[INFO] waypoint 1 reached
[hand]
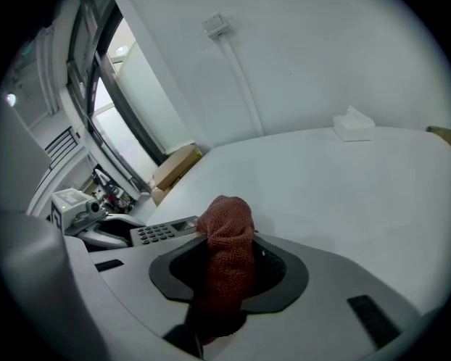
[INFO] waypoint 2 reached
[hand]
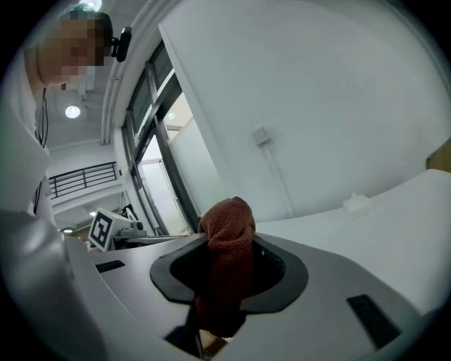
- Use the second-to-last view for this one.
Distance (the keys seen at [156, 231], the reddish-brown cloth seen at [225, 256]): 11.9cm
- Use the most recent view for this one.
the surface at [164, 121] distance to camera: 156.0cm
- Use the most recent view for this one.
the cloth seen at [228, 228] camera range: 9.0cm
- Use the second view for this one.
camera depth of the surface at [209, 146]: 76.6cm
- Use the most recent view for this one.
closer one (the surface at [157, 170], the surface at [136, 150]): The surface at [136, 150]
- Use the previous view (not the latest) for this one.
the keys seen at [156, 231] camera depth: 13.5cm
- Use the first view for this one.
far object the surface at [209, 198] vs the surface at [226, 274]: The surface at [209, 198]
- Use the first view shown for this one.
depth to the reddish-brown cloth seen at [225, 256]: 7.3cm
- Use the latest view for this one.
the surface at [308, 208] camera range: 51.6cm
